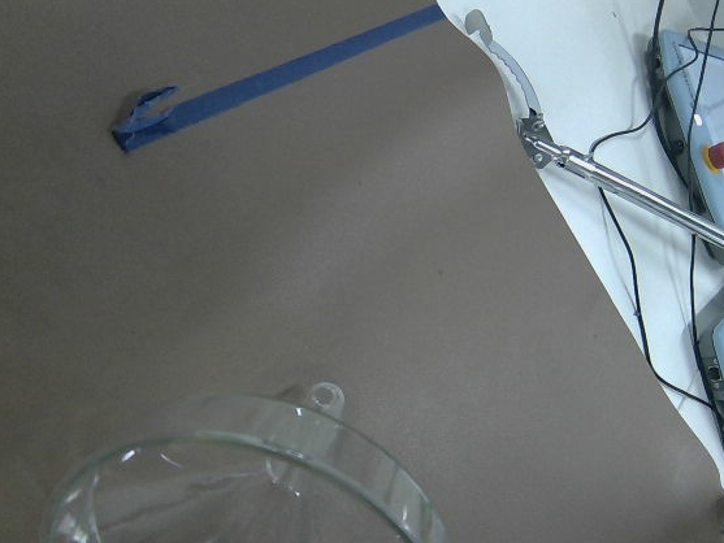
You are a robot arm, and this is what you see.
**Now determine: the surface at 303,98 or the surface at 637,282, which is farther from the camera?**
surface at 637,282

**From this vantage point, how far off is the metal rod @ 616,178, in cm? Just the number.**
57.9

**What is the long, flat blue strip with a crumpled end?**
Blue tape

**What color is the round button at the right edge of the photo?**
Red

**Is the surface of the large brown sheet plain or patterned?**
Plain

